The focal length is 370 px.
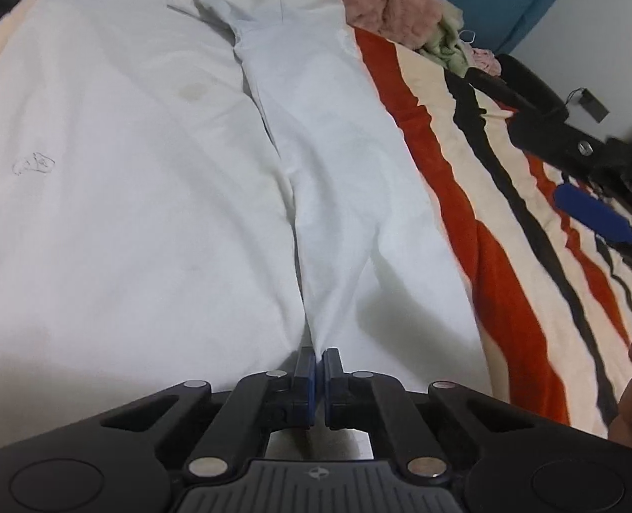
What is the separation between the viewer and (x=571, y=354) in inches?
13.25

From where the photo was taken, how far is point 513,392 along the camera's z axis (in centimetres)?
26.5

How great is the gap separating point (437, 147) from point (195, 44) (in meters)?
0.328

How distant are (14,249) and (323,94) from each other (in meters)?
0.305

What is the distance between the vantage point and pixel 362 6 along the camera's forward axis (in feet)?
3.179

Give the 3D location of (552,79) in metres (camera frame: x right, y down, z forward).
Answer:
(1.284, -0.981, 1.584)

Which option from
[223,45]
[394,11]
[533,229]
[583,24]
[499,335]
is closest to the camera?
[499,335]

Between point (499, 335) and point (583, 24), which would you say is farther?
point (583, 24)

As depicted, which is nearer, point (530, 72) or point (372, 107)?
point (372, 107)

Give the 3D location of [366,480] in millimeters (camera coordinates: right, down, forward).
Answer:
(9, 39, 57)

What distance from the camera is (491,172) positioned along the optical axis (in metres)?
0.543

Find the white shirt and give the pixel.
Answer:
[125, 181]

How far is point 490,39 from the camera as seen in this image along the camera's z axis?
1768mm

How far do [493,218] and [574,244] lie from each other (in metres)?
0.278

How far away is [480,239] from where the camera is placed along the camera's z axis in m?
0.368

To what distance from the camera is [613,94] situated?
1256mm

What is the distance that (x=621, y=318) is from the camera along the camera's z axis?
50.8 cm

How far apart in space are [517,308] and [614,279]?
0.522 metres
